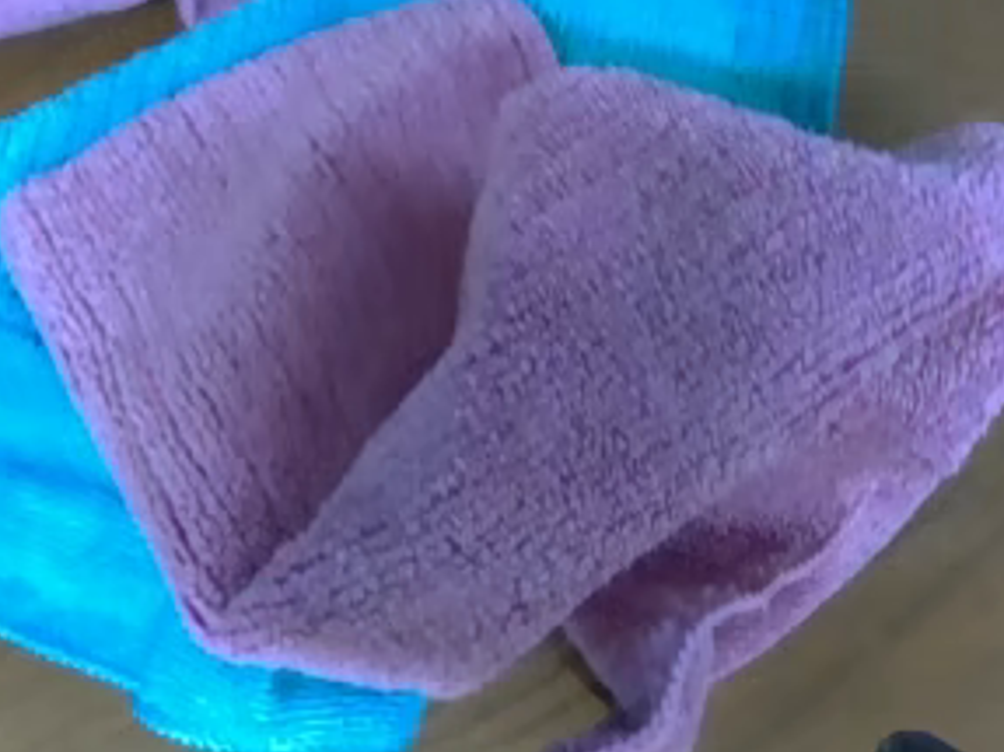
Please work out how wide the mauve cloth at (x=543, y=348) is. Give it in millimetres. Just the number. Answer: 106
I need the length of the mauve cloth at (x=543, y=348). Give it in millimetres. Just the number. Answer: 197
